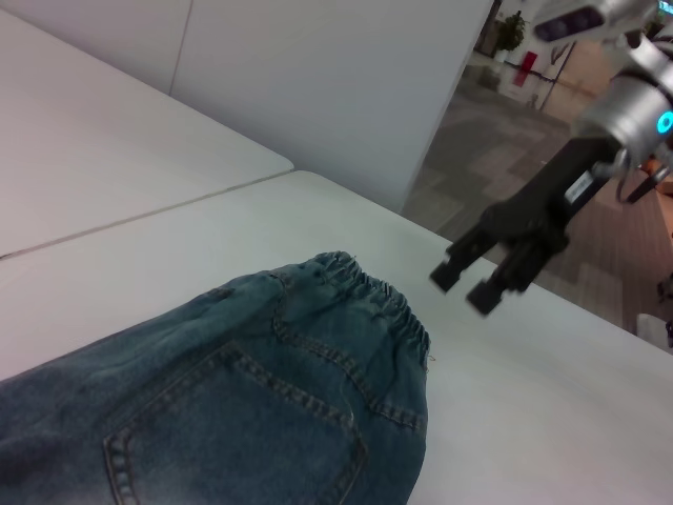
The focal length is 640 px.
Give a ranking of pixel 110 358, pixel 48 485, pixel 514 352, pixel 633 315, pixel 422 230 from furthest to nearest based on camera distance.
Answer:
pixel 633 315 > pixel 422 230 > pixel 514 352 > pixel 110 358 > pixel 48 485

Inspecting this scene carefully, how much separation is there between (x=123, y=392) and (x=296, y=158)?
576mm

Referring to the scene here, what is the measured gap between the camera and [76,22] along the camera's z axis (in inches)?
36.45

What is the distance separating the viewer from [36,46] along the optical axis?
878 millimetres

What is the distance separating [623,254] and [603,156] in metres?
3.192

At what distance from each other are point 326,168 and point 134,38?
1.085 ft

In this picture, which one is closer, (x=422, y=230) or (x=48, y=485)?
(x=48, y=485)

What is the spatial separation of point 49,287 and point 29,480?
0.552ft

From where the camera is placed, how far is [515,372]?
1.792 feet

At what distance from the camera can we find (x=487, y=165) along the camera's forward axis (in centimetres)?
385.7

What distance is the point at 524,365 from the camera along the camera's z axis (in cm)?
56.3

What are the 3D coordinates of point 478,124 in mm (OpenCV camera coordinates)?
(1122, -985, 4834)

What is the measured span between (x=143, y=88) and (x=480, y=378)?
619 millimetres

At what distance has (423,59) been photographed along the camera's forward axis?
782 mm

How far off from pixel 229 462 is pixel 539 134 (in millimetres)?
5239

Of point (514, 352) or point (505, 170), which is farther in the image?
point (505, 170)

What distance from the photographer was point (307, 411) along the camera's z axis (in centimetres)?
38.4

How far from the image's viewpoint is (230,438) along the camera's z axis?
354 mm

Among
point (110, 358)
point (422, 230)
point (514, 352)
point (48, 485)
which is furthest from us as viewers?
point (422, 230)

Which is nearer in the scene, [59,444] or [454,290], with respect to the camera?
[59,444]

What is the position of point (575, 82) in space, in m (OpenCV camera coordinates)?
(2.223, -1.566, 5.844)

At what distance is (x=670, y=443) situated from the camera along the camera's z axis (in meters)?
0.533

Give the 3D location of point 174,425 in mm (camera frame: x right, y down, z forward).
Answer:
(-83, 90, 342)
